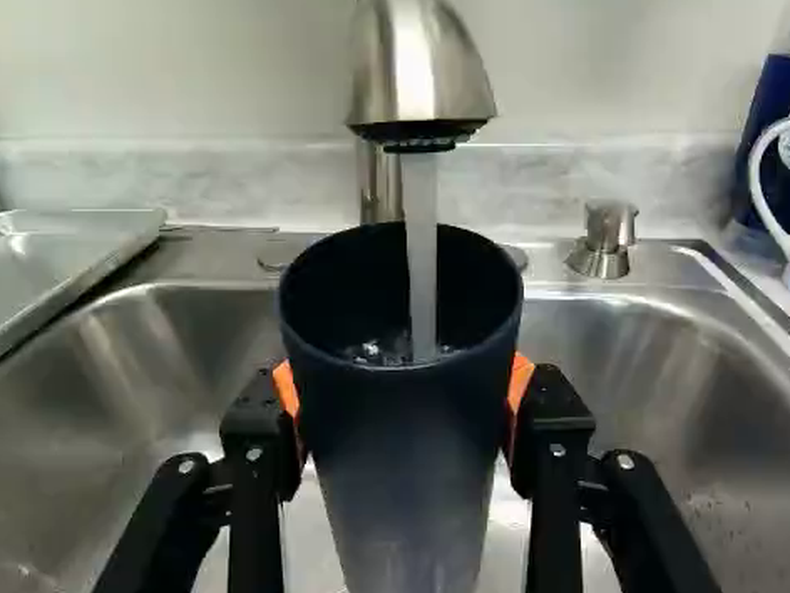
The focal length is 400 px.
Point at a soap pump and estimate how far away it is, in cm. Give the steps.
Location: (608, 238)
Edges: (594, 276), (610, 199)
Size in the image = √((610 - 594)² + (276 - 199)²) = 79 px
Physical size ≈ 6.7 cm
Depth = focal length · physical size / size in the image = 400 · 6.7 / 79 = 33.9 cm
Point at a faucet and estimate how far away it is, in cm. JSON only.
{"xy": [422, 56], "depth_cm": 11.9}
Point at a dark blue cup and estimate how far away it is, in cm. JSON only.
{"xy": [409, 449], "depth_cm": 10.8}
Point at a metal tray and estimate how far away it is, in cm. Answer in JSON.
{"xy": [19, 280], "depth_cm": 38.6}
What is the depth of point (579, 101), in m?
0.398
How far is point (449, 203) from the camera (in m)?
0.436
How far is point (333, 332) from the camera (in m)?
0.167
